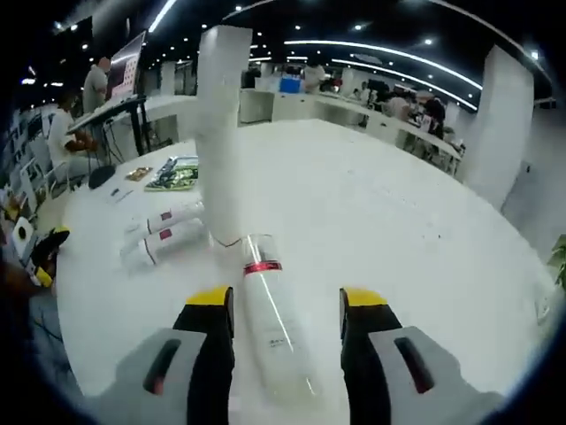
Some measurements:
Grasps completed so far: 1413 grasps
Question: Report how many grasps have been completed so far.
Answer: 1413 grasps

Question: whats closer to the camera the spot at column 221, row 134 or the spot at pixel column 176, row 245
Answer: The spot at column 221, row 134

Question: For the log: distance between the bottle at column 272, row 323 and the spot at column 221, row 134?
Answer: 152 mm

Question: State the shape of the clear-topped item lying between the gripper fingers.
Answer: A long cylinder

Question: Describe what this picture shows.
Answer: A two-fingered gripper is over a white table with cylindrical containers and small packets on it, in a large room with people working in the background.

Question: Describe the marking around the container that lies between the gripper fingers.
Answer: It has a red band around it near its far end.

